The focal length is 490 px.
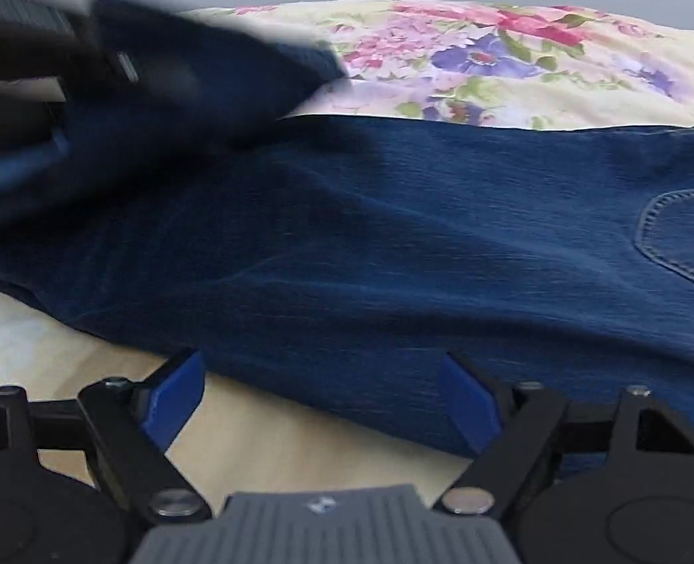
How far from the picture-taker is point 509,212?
0.831 feet

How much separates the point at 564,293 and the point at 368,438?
10.4 centimetres

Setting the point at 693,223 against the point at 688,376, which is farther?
the point at 693,223

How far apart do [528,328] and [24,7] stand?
0.688 ft

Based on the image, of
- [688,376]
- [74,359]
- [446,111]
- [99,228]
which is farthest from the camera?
[446,111]

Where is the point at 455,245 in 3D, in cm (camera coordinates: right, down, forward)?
(5.1, -1.7, 23.1)

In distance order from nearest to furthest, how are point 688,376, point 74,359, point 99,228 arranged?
point 688,376
point 74,359
point 99,228

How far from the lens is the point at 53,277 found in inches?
9.41

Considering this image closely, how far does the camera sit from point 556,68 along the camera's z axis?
1.387ft

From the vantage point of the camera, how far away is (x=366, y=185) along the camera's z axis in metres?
0.27

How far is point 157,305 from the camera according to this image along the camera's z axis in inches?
8.69

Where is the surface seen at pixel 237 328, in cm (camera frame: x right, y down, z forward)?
(-4.6, 2.0, 20.7)

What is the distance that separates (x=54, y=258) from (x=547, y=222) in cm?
27.0

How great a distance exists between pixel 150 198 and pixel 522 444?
243 mm

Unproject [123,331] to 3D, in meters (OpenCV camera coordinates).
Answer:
(-0.104, 0.025, 0.217)

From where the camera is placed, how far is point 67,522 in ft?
0.16

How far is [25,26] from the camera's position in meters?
0.11

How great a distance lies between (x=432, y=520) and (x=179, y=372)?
0.248 ft

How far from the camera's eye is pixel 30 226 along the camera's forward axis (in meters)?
0.25

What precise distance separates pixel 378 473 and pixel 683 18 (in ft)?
6.24

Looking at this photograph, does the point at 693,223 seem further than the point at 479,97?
No

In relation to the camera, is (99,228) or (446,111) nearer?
(99,228)

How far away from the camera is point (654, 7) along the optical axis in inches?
51.06
